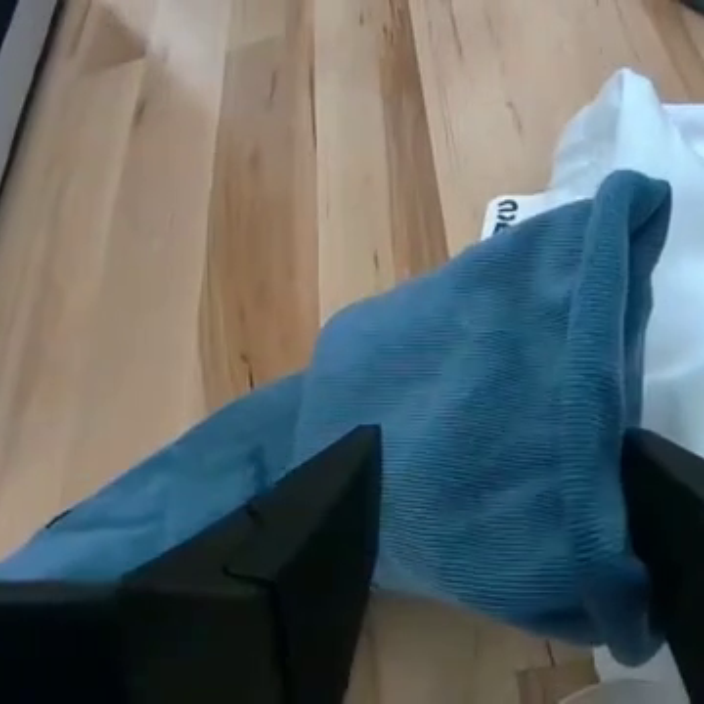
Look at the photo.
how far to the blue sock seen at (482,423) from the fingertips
12 mm.

